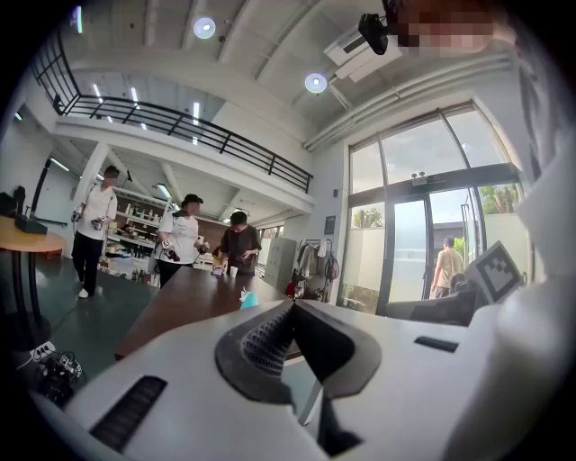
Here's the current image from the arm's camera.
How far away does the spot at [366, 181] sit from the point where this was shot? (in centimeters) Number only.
287.9
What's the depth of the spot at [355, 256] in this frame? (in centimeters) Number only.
275.0
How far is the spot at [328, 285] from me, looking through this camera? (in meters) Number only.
2.569
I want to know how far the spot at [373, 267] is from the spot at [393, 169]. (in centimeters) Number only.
210.9
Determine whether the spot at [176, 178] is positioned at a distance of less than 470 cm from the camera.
Yes.
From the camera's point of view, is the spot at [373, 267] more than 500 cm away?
No.
